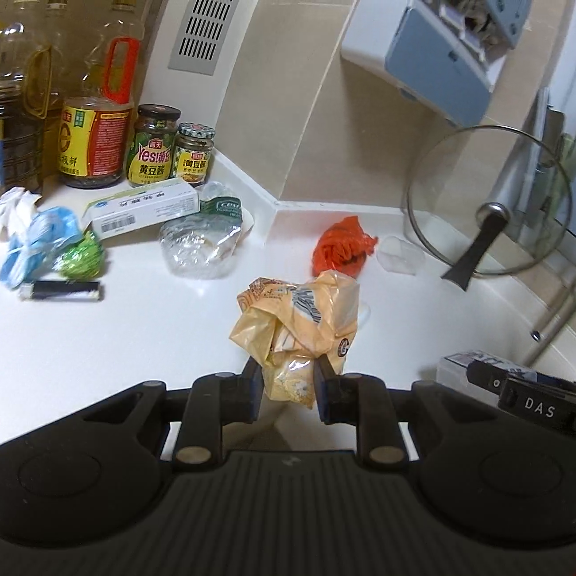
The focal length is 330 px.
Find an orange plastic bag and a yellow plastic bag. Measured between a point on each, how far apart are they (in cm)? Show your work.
Orange plastic bag: at (342, 248), depth ≈ 38.5 cm
Yellow plastic bag: at (288, 324), depth ≈ 14.1 cm
Gap in the image plane ≈ 8.4 cm
Depth gap = 38.5 - 14.1 = 24.4 cm
Straight-line distance = sqrt(gap in the image plane^2 + depth gap^2) = sqrt(8.4^2 + 24.4^2) = 25.8 cm
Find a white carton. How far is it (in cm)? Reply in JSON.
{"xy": [128, 211], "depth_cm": 30.9}
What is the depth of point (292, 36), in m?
0.360
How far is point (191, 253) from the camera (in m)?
0.320
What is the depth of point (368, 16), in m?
0.269
